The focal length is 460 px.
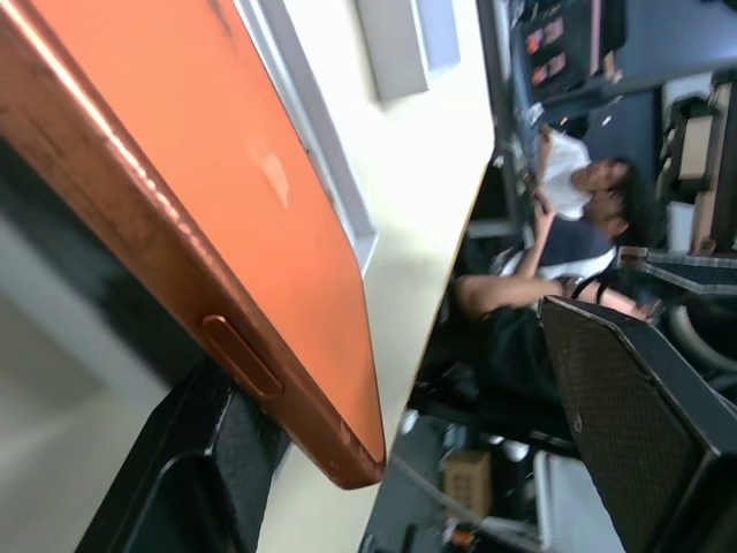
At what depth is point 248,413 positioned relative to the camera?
0.218ft

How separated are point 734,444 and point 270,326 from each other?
0.060 metres

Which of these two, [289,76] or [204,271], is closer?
[204,271]

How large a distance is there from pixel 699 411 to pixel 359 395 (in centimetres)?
5.6

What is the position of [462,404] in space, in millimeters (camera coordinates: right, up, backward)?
(188, -255, -911)

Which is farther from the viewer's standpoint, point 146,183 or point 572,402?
point 572,402

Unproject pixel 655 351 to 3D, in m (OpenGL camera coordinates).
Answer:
(0.043, -0.011, -0.067)

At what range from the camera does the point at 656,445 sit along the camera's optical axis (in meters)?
0.061

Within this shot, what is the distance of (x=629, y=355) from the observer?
0.068 metres

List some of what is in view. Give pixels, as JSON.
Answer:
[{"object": "seated person", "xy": [563, 229]}]

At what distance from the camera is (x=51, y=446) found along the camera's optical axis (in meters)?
0.081

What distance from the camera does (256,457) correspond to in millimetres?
68

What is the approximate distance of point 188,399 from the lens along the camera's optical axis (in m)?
0.065

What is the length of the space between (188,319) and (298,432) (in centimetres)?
2.6

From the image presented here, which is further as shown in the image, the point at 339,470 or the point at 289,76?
the point at 289,76

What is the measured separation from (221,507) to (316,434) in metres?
0.017

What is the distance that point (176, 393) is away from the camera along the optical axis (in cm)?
6.6

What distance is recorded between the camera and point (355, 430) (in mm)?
78
